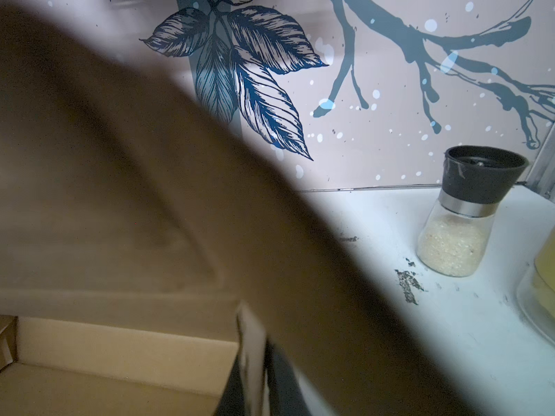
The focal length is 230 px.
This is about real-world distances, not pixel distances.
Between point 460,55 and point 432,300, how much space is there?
380 millimetres

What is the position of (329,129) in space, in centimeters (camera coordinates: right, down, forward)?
(10.1, -14.5, 46.8)

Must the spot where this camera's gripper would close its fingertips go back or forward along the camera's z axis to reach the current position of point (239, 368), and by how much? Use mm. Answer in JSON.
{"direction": "back", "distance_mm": 24}

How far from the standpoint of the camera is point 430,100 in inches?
17.23

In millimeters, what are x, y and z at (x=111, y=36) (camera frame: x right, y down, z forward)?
(-303, -291, 399)

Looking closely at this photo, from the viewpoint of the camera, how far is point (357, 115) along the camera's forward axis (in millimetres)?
455

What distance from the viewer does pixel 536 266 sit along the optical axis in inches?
9.55

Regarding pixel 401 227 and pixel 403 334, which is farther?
pixel 401 227

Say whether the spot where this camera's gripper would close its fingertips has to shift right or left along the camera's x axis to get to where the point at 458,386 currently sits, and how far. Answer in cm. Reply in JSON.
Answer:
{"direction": "right", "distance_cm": 15.2}

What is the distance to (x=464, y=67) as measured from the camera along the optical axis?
0.410m

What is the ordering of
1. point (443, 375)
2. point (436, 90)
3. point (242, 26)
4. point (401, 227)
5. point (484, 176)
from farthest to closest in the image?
point (436, 90), point (242, 26), point (401, 227), point (484, 176), point (443, 375)

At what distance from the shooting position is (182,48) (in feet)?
1.340

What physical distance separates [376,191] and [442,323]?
0.261 meters

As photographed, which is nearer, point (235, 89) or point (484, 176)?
point (484, 176)

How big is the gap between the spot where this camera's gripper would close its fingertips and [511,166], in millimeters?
282

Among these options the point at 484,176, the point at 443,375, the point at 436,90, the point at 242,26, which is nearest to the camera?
the point at 443,375

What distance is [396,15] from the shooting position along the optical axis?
1.248ft

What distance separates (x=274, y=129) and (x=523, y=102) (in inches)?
16.96

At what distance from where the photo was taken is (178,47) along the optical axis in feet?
1.335

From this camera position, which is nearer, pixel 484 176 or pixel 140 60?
pixel 484 176

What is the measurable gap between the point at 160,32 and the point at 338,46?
31.2cm

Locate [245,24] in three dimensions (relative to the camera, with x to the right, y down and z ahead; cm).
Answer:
(-5.6, -29.3, 39.1)

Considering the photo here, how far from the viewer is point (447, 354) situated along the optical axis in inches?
8.65

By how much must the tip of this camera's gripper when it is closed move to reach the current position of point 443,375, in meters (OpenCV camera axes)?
(0.145, 0.082, 0.112)

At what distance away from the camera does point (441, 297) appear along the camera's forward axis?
0.878 ft

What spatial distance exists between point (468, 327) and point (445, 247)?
0.076m

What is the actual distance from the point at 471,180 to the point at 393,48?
11.07 inches
